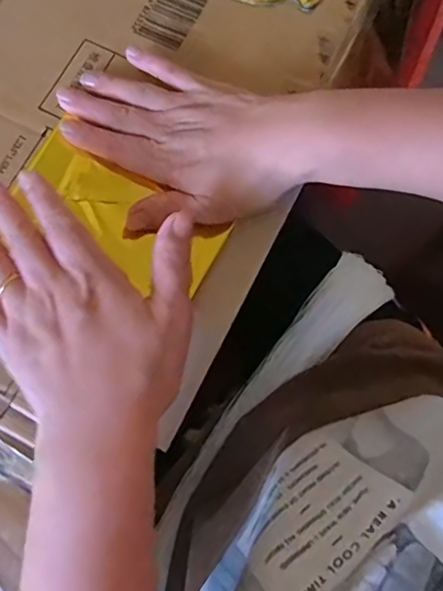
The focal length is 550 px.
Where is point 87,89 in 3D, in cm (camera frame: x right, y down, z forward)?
(-9.2, -14.2, 35.2)

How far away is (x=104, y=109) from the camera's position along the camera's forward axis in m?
0.34

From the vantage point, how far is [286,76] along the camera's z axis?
377 mm

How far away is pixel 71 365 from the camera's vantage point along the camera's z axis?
25.7 centimetres

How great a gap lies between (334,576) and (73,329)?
0.569ft

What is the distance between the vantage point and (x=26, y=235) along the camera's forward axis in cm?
29.1

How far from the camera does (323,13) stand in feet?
1.26

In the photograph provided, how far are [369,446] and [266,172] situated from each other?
7.00 inches

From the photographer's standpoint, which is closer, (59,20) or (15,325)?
(15,325)

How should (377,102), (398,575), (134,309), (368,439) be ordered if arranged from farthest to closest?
(368,439)
(377,102)
(134,309)
(398,575)

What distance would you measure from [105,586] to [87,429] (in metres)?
0.06

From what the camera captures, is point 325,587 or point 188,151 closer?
point 325,587

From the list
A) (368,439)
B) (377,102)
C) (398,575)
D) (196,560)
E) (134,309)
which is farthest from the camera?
(196,560)

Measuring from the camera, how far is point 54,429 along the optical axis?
253mm

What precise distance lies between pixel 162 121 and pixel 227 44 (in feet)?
0.31

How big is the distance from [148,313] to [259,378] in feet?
0.95

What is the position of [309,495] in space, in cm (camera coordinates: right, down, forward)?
(5.0, 11.2, 34.9)

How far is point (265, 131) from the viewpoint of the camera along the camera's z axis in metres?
0.31

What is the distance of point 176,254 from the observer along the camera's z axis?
28.5 centimetres

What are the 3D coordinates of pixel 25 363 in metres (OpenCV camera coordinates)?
(-0.096, 0.032, 0.271)

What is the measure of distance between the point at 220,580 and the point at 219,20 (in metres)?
0.37

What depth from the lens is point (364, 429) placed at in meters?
0.38

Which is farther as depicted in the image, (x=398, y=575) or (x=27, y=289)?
(x=27, y=289)
